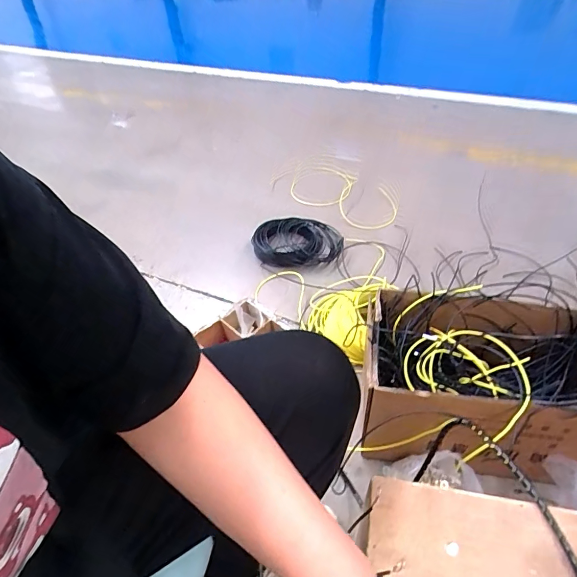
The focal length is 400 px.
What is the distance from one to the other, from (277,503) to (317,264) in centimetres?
85.1

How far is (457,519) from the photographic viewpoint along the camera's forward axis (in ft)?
1.345

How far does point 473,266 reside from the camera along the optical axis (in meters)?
1.117

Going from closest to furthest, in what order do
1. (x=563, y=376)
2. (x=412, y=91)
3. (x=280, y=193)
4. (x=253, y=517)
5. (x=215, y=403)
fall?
(x=253, y=517) → (x=215, y=403) → (x=563, y=376) → (x=280, y=193) → (x=412, y=91)

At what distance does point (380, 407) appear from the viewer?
0.591 m

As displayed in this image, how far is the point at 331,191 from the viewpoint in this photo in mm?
1499

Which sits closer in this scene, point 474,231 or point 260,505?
point 260,505

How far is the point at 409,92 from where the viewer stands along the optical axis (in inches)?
80.02

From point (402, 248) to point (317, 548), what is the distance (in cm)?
100.4

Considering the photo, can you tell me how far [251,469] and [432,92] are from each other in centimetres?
216.4

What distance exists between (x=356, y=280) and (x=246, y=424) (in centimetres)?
74.9

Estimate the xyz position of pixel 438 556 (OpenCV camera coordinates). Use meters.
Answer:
(0.147, 0.262, 0.390)

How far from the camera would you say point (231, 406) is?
1.023ft

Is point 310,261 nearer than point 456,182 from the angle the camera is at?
Yes

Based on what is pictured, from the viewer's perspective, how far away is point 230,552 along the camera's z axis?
19.85 inches

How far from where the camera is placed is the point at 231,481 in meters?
0.283

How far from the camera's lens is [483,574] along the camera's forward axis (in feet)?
1.240

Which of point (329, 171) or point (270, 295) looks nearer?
point (270, 295)

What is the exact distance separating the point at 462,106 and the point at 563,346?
1.629 meters

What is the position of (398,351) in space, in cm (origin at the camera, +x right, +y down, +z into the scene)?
(19.3, 11.1, 70.0)

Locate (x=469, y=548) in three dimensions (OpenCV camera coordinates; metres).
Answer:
(0.177, 0.256, 0.392)

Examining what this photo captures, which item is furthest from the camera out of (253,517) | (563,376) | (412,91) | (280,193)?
(412,91)

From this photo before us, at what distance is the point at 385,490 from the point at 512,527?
4.99 inches
